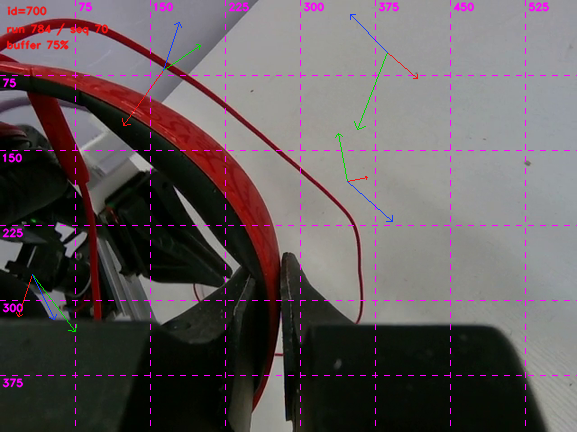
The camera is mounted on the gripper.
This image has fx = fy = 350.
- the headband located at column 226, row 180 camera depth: 10.8 cm.
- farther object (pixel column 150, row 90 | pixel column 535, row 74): Pixel column 150, row 90.
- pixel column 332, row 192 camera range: 48.6 cm.
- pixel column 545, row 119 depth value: 38.9 cm.
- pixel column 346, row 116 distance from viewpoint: 53.2 cm.
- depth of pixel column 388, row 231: 42.3 cm.
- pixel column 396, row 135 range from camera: 47.5 cm.
